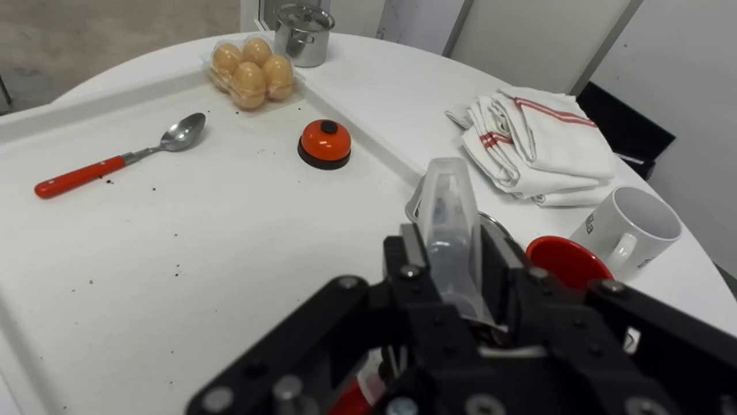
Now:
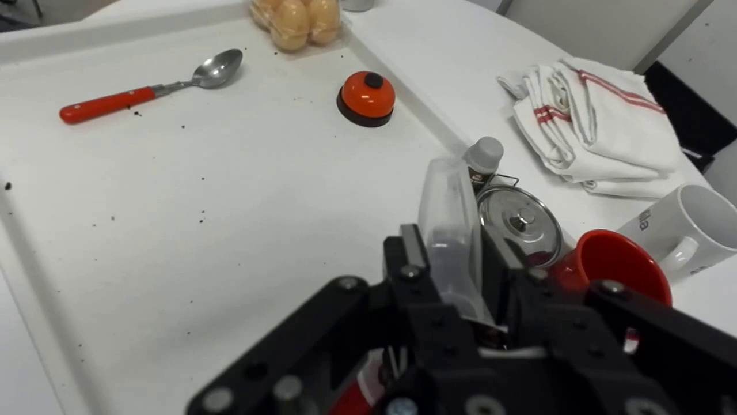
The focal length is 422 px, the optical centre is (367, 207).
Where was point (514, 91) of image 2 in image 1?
[461, 123]
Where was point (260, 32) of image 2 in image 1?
[221, 95]
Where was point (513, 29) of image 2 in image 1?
[455, 67]
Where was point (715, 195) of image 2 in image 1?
[647, 193]
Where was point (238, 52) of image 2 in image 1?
[201, 115]
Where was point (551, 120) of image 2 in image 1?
[496, 144]
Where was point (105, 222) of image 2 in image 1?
[83, 287]
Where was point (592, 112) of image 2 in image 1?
[530, 133]
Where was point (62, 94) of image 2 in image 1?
[36, 171]
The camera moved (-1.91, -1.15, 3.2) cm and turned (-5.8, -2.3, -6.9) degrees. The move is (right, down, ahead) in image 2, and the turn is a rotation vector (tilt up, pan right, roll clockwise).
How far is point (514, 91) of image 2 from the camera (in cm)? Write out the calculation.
Match in image 1: (461, 123)
Lens distortion: small
Without the rotation = (461, 123) rotated by (5.8, 2.3, 6.9) degrees = (494, 90)
Shift in x = 494 - 514 = -20 px
Pixels from centre = 494 - 367 = 127 px
Depth = (focal length * move right - pixels from centre * move ahead) / shift = (422 * (-1.91) - 127 * 3.2) / (-20) = (-806.02 - 406.4) / (-20) = -1212.42 / (-20) = 60.6 cm
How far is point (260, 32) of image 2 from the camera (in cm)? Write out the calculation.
Match in image 1: (221, 95)
Lens distortion: small
Without the rotation = (221, 95) rotated by (5.8, 2.3, 6.9) degrees = (252, 33)
Shift in x = 252 - 260 = -8 px, too small to triangulate
Depth ≈ 54.9 cm
